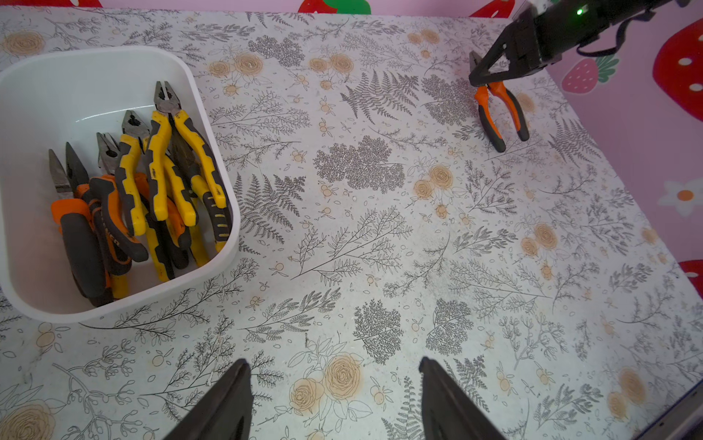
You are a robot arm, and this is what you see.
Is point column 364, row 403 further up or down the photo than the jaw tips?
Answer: Down
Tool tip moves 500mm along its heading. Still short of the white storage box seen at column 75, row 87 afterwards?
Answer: No
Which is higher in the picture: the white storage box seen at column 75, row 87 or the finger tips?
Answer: The white storage box seen at column 75, row 87
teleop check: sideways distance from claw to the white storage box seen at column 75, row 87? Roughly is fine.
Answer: 268mm to the left
